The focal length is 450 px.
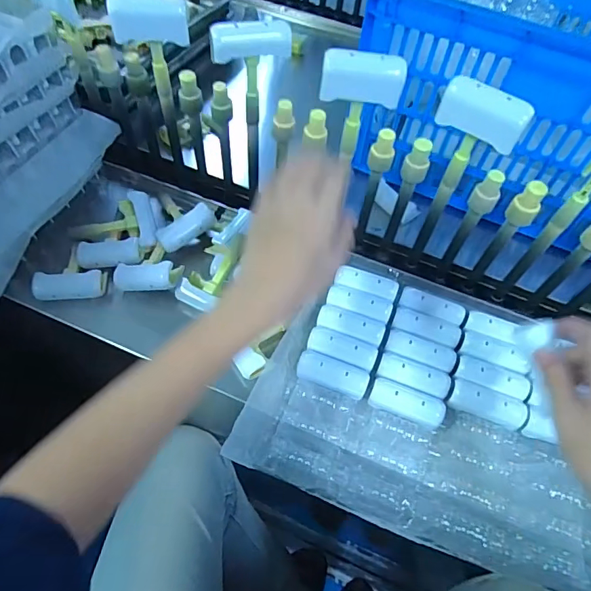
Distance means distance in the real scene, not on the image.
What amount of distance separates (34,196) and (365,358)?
433 mm

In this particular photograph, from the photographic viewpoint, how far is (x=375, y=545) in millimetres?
1157

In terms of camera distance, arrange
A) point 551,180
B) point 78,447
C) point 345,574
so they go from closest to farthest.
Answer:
point 78,447 → point 551,180 → point 345,574

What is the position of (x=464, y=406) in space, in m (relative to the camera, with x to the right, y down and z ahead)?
(0.178, 0.117, 0.475)

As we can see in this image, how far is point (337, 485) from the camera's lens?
0.448m

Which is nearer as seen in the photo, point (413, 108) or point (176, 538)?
point (176, 538)

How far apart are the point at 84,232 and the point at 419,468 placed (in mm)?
479

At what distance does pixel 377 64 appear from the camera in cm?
41.4

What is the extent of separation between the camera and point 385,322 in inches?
20.36

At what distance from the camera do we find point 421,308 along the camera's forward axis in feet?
1.729

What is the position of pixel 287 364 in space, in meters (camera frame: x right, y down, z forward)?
(-0.009, 0.076, 0.496)

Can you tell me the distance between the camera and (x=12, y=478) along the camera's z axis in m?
0.288

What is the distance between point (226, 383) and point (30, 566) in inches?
10.79

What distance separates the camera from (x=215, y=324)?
37.2 centimetres

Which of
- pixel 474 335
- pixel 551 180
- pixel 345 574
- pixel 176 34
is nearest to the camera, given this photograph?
pixel 176 34

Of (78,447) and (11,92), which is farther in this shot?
(11,92)

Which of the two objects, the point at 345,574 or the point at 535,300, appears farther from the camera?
the point at 345,574

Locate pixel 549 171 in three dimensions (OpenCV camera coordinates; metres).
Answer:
(0.330, -0.162, 0.585)

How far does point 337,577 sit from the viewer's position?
3.653 feet

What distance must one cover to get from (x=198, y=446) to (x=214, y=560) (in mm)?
131

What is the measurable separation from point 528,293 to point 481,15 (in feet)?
1.057

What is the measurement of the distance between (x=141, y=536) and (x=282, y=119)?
0.496 meters

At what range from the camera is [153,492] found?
0.546 meters
